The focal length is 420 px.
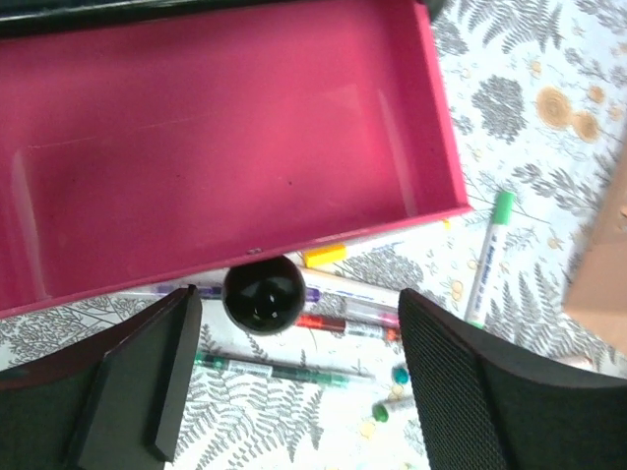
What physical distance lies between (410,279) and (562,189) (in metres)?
0.179

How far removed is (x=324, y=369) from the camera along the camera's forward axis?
12.11 inches

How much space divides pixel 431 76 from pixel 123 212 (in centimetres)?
13.3

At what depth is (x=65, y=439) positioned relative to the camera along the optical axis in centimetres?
6.6

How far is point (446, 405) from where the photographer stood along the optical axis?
3.97 inches

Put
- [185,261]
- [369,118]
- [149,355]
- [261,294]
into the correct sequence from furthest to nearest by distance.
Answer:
1. [369,118]
2. [185,261]
3. [261,294]
4. [149,355]

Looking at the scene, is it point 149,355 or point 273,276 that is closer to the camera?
point 149,355

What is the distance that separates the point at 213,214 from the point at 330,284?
0.149 meters

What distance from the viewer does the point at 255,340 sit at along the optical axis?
295 mm

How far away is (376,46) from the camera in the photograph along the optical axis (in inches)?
7.34

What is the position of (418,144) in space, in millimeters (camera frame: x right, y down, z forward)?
(46, -40, 186)

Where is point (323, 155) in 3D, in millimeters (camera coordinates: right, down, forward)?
(4, -35, 186)

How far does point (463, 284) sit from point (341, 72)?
8.95 inches

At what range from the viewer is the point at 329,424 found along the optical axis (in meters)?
0.304

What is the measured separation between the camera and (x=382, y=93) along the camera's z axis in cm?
19.1

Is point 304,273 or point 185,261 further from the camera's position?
point 304,273

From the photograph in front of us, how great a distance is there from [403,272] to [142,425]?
263 mm

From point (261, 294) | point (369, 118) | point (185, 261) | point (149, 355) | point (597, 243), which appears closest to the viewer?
point (149, 355)

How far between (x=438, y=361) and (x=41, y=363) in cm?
8.9

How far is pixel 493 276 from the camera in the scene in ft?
1.147

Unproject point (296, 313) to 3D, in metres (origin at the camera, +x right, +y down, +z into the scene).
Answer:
(-0.006, 0.029, 0.156)

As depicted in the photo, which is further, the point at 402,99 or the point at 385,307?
the point at 385,307

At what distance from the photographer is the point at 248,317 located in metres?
0.151
